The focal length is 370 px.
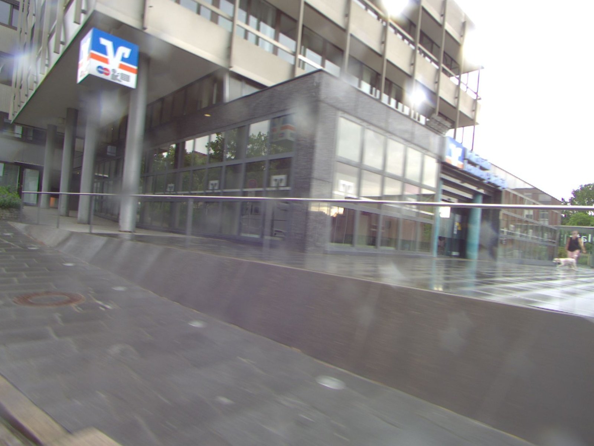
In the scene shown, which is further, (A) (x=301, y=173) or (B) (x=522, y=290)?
(A) (x=301, y=173)

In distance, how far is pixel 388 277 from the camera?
429cm

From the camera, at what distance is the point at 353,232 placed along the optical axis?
8.93 metres

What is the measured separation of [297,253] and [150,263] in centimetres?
299

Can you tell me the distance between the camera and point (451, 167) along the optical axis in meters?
12.4

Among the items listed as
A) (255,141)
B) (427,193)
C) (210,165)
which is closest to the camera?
(255,141)

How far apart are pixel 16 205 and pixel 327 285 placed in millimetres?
13960

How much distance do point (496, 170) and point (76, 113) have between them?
61.9 feet

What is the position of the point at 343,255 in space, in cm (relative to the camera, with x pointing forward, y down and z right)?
(873, 75, 112)

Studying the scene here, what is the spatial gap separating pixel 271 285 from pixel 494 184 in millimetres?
13280

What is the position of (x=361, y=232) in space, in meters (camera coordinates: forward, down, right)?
(9.85, 0.25, 1.73)

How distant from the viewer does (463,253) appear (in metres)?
16.0

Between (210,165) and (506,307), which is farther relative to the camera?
(210,165)

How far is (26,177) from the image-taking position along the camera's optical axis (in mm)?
24884

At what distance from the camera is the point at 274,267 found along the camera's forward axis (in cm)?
493

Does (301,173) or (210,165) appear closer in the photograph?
(301,173)

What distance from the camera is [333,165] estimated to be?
328 inches

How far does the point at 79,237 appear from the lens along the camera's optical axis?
27.0 ft

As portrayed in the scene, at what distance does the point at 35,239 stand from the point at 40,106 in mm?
11262

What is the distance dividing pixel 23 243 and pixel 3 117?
68.8 feet

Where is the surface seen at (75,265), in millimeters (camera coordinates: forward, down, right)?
(7137, 803, -4316)

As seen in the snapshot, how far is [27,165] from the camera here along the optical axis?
24.8 meters

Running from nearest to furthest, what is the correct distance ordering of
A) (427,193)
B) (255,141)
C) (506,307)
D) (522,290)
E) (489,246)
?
1. (506,307)
2. (522,290)
3. (255,141)
4. (427,193)
5. (489,246)
